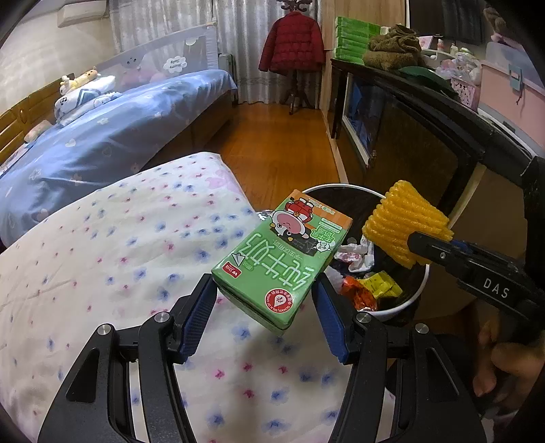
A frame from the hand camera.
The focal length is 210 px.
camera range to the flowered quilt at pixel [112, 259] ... 19 cm
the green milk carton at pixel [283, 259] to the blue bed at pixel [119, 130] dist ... 74 cm
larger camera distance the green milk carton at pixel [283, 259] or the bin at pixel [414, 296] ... The bin
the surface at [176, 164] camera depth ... 32 cm
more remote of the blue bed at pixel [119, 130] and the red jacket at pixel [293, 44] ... The red jacket
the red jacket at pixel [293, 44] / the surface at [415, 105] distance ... 185 cm
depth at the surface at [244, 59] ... 183 cm
